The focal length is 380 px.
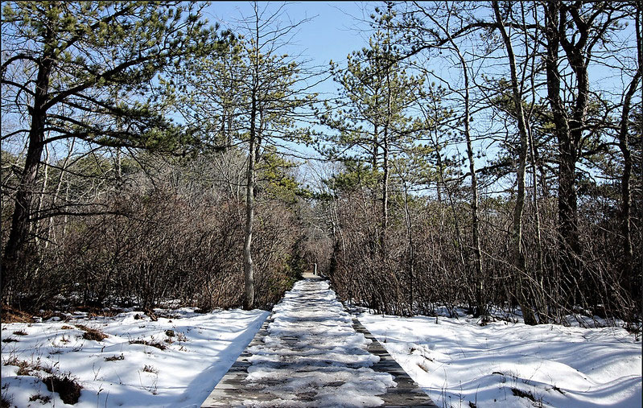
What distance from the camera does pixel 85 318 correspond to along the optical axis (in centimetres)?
614

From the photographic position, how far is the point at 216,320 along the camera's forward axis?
6.91 metres

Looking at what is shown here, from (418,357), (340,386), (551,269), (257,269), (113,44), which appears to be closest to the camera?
(340,386)

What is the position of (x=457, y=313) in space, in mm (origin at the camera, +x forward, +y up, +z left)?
(7641, -2205, -2741)

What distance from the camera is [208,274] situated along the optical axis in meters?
8.53

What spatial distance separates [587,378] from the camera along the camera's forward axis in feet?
11.6

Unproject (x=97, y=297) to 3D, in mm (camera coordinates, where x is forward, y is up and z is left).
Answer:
(7453, -1835, 4397)

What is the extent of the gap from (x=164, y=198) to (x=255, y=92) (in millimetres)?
3360

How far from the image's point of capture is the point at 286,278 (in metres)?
14.9

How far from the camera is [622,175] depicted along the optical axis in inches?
270

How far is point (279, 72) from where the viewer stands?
916 centimetres

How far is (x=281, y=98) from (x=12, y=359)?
720 centimetres

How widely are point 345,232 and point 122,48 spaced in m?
6.46

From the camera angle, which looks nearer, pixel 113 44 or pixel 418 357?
pixel 418 357

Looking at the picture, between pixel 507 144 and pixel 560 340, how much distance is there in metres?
3.81

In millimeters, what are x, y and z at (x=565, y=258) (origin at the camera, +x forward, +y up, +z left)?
(7133, -1029, -4587)

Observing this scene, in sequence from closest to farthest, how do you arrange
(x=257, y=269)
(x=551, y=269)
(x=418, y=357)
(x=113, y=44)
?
(x=418, y=357) < (x=113, y=44) < (x=551, y=269) < (x=257, y=269)

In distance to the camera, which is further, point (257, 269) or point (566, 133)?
point (257, 269)

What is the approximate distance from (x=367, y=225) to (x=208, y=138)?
13.2 ft

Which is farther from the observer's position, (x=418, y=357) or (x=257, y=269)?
(x=257, y=269)

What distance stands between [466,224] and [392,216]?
4864 mm

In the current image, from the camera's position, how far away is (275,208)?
14.2 meters

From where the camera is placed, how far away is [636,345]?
3979 mm
